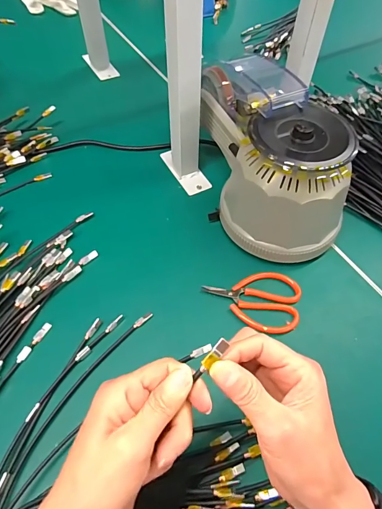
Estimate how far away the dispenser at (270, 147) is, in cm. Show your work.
Edges: (272, 61), (272, 262)
Actual size across the line of sight: about 26.2 cm
Apparent size = 262 - 61 = 201 px
Focal length: about 360 px
Depth = focal length * actual size / apparent size = 360 * 26.2 / 201 = 46.9 cm
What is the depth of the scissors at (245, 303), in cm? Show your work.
Edges: (201, 290), (301, 290)
Actual size across the line of sight: about 11.7 cm
Apparent size = 301 - 201 = 100 px
Depth = focal length * actual size / apparent size = 360 * 11.7 / 100 = 42.1 cm
